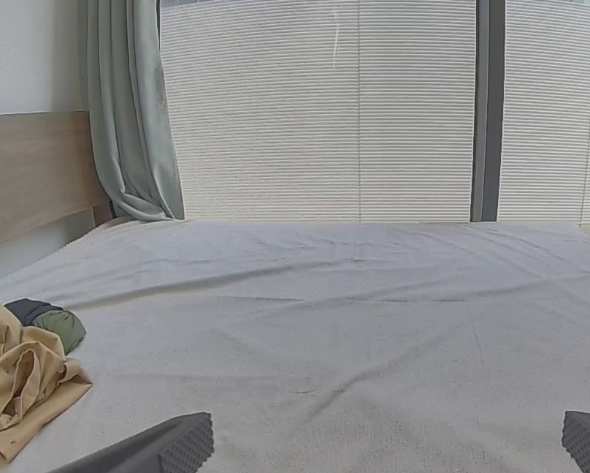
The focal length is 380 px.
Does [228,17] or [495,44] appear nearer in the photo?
[495,44]

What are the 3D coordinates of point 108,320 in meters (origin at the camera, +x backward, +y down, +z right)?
(-0.804, 0.179, -0.411)

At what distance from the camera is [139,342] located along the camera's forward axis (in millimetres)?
720

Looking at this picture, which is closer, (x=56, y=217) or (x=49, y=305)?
(x=49, y=305)

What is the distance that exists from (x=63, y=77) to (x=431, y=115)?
60.33 inches

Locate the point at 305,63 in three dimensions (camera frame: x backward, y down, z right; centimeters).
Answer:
(-147.9, -70.7, 2.2)

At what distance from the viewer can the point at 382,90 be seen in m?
1.448

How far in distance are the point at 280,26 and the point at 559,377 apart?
60.89 inches

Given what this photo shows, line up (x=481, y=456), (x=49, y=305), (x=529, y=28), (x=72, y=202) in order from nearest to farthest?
1. (x=481, y=456)
2. (x=49, y=305)
3. (x=529, y=28)
4. (x=72, y=202)

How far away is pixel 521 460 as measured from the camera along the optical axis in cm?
34.6

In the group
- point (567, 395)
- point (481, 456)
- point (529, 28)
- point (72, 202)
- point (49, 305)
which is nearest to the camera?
point (481, 456)

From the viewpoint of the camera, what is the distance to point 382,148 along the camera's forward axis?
1.511 metres

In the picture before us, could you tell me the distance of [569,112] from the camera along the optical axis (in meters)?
1.186

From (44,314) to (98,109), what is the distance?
1.021 metres

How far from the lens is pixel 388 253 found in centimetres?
107.9

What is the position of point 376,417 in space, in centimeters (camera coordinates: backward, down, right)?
(-47.0, 24.4, 10.0)

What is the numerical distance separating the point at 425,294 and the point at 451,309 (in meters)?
0.088

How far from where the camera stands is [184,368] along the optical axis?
0.631 metres

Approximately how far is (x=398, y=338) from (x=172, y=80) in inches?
57.83

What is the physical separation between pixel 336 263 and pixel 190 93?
1057 mm

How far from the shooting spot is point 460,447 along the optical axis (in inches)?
15.38

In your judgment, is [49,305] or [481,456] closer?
[481,456]

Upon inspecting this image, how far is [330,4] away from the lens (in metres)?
1.394
